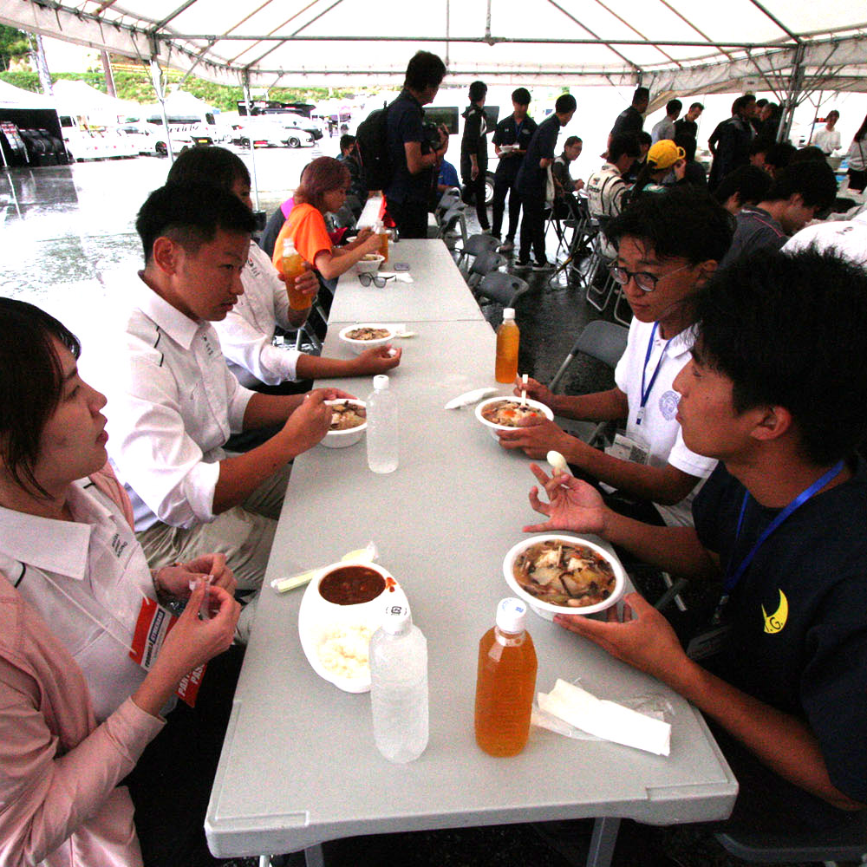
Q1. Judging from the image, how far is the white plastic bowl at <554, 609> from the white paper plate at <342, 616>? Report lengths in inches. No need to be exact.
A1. 12 inches.

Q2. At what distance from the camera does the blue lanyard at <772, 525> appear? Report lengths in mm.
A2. 968 millimeters.

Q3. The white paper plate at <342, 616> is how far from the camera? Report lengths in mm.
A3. 966 millimeters.

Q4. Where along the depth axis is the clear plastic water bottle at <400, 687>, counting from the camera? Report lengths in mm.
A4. 797 millimeters.

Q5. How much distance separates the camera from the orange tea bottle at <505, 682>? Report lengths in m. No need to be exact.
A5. 0.79 meters.

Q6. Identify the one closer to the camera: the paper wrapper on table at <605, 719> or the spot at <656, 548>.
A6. The paper wrapper on table at <605, 719>.

